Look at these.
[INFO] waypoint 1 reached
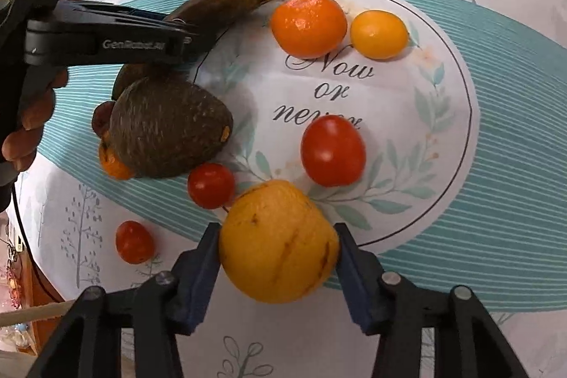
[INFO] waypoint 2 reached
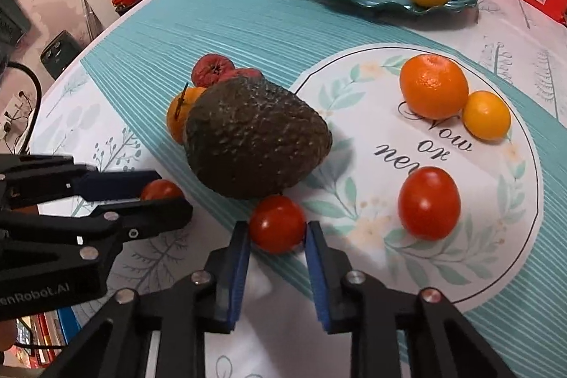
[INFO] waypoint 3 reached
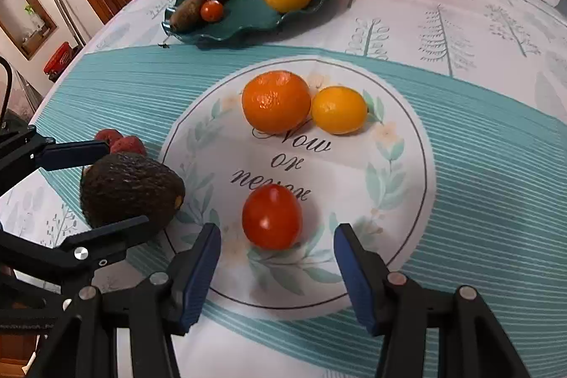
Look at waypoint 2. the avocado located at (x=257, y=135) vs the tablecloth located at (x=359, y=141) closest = The avocado
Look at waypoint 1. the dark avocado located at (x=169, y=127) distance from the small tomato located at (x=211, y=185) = 39mm
